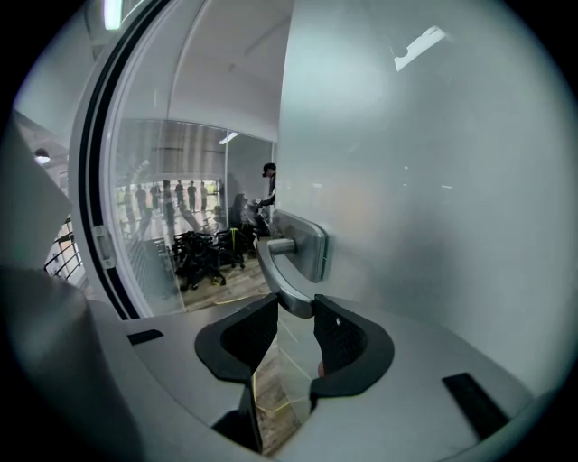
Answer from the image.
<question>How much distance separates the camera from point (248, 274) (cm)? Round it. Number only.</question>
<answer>146</answer>
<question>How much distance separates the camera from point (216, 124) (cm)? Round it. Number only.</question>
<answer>173</answer>
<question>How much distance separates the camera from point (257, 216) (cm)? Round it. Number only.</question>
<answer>228</answer>
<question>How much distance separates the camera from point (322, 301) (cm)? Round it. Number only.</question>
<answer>9</answer>
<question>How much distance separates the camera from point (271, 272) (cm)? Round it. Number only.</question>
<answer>12</answer>
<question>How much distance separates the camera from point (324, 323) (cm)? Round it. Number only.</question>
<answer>8</answer>
